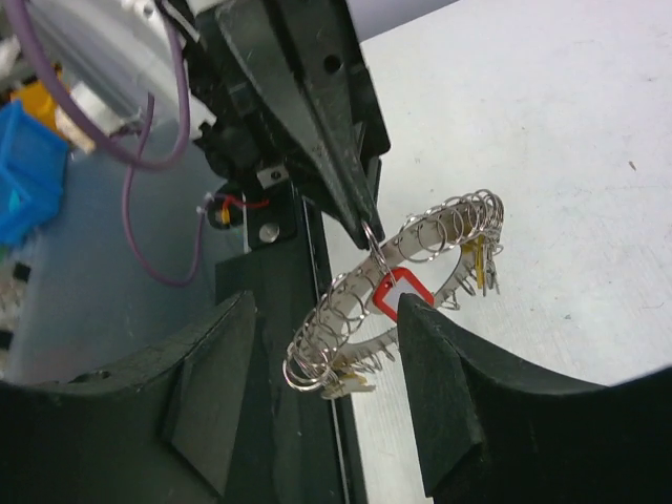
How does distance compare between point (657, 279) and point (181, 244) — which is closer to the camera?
point (657, 279)

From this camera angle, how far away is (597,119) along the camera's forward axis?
471 millimetres

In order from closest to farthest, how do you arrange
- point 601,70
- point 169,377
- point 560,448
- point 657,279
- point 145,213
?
1. point 560,448
2. point 169,377
3. point 657,279
4. point 601,70
5. point 145,213

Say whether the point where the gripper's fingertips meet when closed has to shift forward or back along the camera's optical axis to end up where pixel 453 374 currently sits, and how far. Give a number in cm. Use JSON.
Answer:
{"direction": "back", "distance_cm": 6.5}

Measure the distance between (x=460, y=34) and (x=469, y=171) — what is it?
25.9cm

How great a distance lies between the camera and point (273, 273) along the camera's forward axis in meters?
0.524

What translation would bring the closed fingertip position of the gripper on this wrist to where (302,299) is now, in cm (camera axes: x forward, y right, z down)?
(34.4, -3.4, 4.0)

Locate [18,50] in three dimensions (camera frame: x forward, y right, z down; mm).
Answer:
(1133, -873, -553)

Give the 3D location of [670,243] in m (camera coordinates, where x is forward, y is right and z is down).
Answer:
(0.384, 0.317, -0.007)

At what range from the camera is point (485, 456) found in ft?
0.224

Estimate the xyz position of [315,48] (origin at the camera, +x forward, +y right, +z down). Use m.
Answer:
(0.183, -0.008, -0.090)

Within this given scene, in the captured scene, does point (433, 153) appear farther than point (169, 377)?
Yes

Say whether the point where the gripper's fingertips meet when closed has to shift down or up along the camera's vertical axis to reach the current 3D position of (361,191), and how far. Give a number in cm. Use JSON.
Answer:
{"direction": "up", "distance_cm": 4.3}

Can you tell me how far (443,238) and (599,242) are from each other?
0.318 metres

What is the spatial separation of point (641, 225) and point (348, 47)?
358mm

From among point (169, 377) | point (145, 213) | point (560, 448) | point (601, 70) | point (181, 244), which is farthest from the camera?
point (145, 213)

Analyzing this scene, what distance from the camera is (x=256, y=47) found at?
0.183 meters

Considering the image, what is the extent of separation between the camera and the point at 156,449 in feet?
0.222

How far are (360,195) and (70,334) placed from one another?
1.975ft

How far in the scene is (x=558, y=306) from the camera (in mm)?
393

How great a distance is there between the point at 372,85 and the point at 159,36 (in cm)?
21.2

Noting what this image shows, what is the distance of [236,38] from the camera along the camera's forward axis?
18.1cm

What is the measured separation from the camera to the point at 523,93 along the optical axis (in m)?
0.524

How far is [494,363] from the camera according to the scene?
83 millimetres

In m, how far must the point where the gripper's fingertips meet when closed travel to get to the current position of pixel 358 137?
0.101

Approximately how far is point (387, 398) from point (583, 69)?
46.3 centimetres

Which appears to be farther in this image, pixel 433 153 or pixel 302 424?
pixel 433 153
